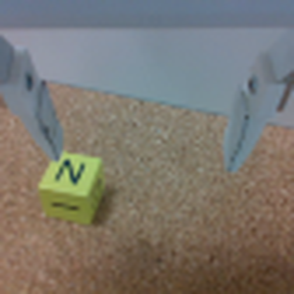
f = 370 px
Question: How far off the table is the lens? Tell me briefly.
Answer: It's 23 cm up.

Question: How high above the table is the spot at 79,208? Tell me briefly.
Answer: It's 2 cm up.

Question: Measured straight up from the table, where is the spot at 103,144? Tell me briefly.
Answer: Its height is 0 cm.

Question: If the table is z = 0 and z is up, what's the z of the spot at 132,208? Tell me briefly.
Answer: Its height is 0 cm.

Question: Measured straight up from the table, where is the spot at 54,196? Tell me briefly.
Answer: Its height is 3 cm.

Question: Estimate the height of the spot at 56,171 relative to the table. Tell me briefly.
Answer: It's 3 cm up.

